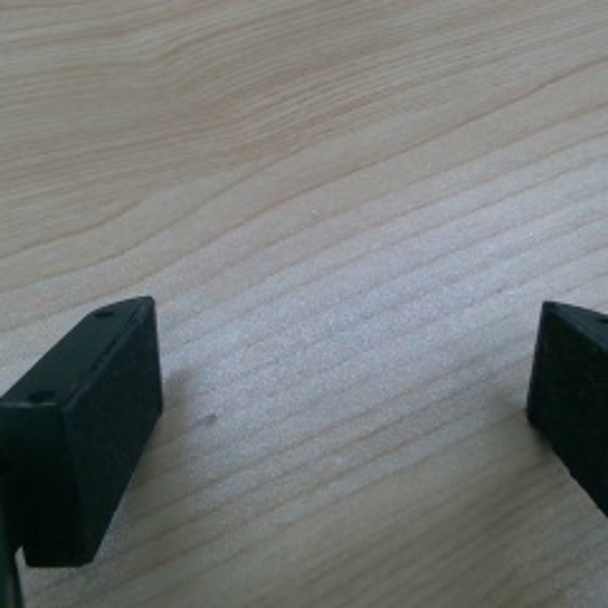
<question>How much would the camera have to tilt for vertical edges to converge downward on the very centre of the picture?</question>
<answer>28 deg</answer>
